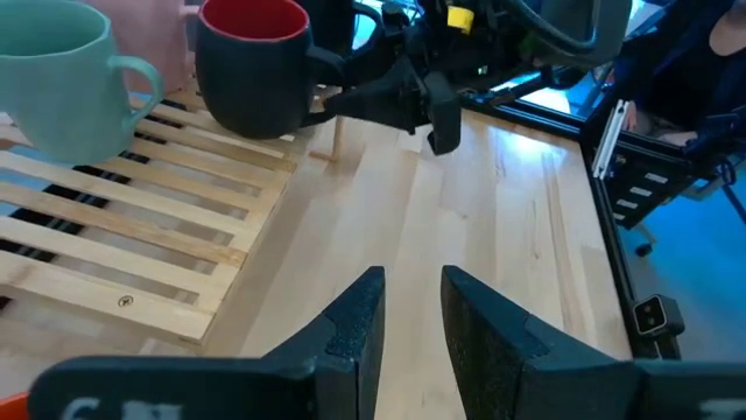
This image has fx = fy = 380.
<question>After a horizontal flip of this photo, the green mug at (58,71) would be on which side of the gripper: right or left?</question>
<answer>right</answer>
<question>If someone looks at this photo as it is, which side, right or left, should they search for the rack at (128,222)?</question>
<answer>left</answer>
